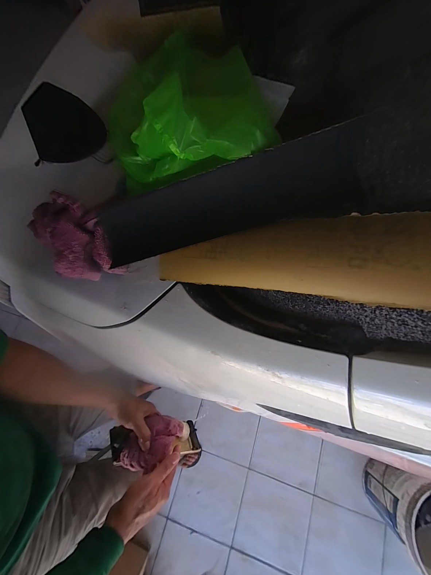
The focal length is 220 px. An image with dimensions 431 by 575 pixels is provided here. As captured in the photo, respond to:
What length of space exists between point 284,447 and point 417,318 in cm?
123.4

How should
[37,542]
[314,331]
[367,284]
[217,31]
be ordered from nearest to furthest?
[367,284] < [314,331] < [217,31] < [37,542]

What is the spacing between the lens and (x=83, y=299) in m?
0.300

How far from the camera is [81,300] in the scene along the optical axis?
30.2cm

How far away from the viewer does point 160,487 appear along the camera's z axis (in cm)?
38.9

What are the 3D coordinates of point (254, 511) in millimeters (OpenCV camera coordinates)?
(178, 1015, 1002)

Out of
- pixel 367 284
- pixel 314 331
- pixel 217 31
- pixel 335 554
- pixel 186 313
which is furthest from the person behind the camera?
pixel 335 554

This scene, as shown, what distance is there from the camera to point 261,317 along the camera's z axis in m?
0.237

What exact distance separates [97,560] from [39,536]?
225 millimetres

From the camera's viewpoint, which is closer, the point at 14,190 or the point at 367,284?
the point at 367,284

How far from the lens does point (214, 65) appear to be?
0.946 feet

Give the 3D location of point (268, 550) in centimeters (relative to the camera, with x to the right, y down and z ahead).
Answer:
(23.2, 115.5, 97.0)

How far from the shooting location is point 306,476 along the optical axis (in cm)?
103.6

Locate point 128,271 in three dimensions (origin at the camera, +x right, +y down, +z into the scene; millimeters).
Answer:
(-112, -20, 284)

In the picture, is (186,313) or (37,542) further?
(37,542)

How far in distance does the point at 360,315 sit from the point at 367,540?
1.401 meters

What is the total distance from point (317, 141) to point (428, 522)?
51.55 inches

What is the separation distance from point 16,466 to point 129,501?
0.599 ft

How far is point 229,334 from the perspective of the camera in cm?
22.7

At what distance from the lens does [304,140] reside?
0.206m

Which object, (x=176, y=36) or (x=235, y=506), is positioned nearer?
(x=176, y=36)

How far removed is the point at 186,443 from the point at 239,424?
591 millimetres

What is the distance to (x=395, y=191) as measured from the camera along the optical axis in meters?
0.185
